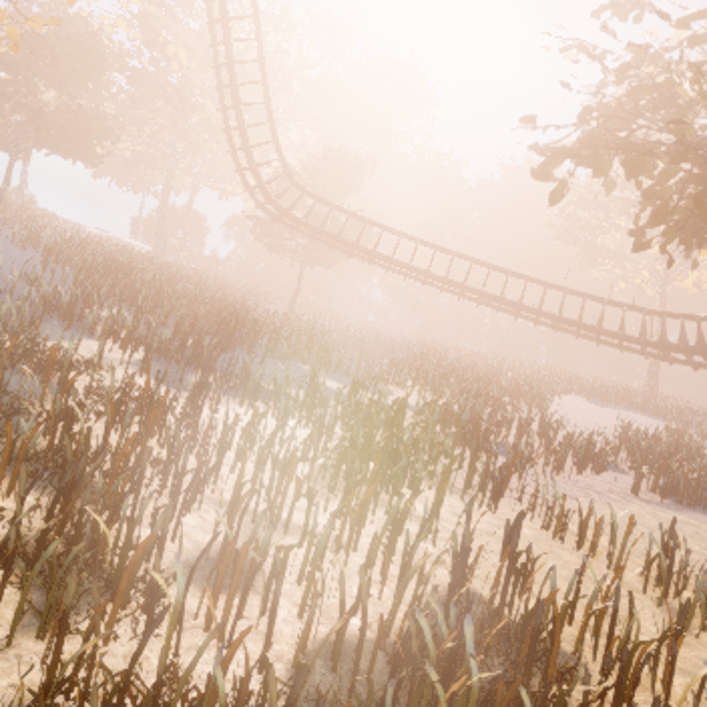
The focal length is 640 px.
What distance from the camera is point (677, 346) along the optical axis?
25308 mm

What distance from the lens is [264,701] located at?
6.10 m

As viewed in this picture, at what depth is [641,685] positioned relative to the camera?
8491 mm

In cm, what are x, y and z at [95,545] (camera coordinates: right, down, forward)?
(-287, 204, 783)

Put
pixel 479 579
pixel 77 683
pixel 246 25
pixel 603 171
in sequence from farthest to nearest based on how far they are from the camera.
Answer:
pixel 246 25, pixel 603 171, pixel 479 579, pixel 77 683

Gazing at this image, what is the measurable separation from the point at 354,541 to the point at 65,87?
37.9 metres

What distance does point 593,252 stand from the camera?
1898 inches

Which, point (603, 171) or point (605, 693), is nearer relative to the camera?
point (605, 693)

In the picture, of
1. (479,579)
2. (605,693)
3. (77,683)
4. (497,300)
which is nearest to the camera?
(77,683)

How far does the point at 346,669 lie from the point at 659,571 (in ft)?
23.3

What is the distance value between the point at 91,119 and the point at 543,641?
38136 mm

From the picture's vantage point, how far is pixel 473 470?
47.6 feet

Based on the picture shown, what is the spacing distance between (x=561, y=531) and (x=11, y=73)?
3805cm

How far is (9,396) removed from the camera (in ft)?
41.5

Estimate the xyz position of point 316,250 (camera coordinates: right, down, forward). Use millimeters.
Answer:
(-2292, -6872, 40437)

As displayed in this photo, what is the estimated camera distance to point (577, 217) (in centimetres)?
4530

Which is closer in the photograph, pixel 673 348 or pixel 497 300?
pixel 673 348

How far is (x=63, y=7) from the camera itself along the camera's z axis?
49.7 m

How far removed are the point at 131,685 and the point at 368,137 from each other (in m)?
64.7

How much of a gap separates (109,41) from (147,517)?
161 feet

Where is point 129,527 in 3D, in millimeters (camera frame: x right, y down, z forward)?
(-2293, 1701, 7176)

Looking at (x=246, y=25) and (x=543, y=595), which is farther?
(x=246, y=25)

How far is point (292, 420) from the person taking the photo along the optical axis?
53.5ft
